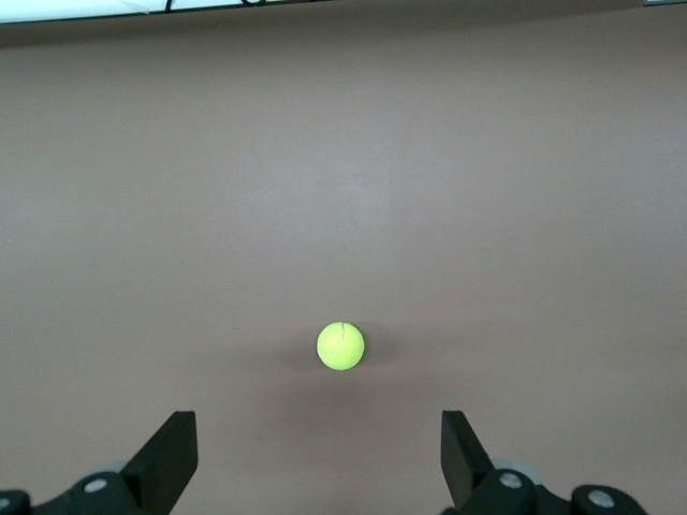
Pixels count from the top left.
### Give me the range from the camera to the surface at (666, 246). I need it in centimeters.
56.8 centimetres

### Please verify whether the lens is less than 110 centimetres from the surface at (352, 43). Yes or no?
yes

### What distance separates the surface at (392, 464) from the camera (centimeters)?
59.7 centimetres

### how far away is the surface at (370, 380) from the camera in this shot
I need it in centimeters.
59.2 centimetres

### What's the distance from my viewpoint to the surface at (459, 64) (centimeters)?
56.5 centimetres

